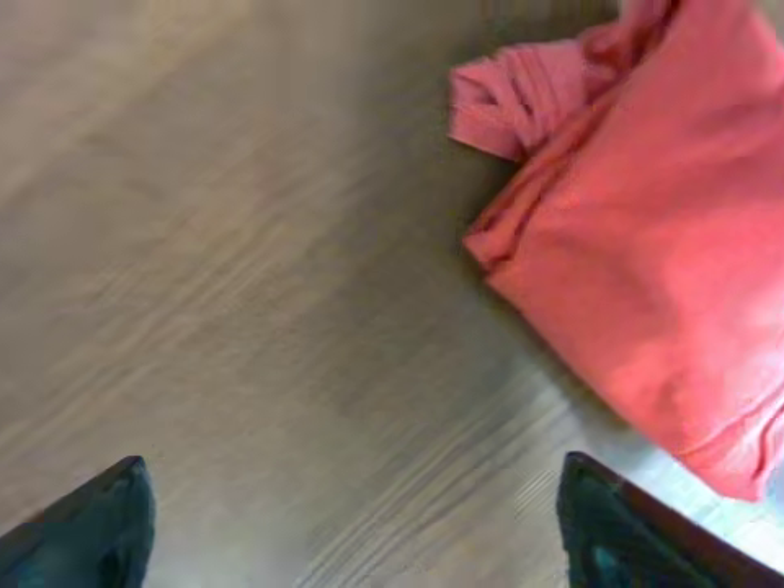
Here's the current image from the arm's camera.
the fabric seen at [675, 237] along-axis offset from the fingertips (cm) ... 16
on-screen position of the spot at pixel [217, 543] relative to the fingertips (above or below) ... below
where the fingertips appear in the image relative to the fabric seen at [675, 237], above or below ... below
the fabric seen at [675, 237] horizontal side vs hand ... right
